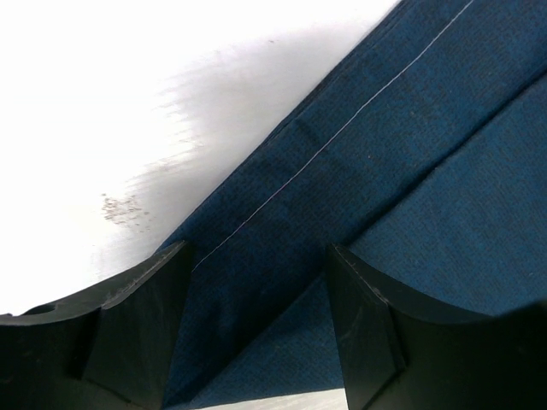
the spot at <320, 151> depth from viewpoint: 6 in
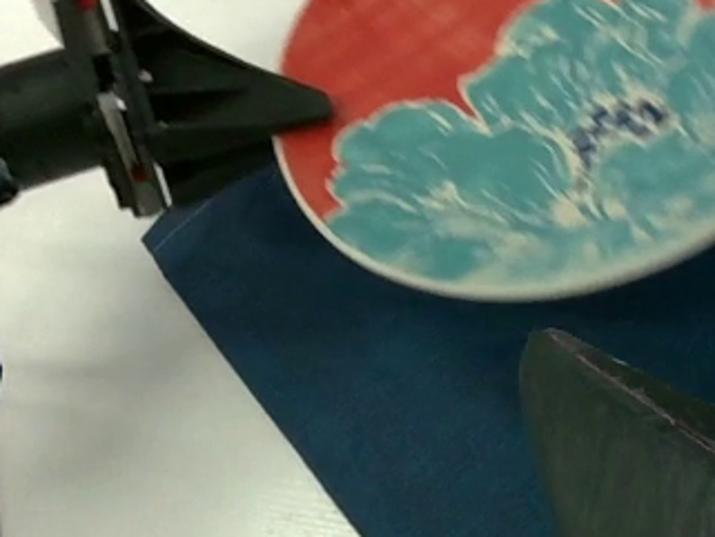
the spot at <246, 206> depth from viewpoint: 20 in
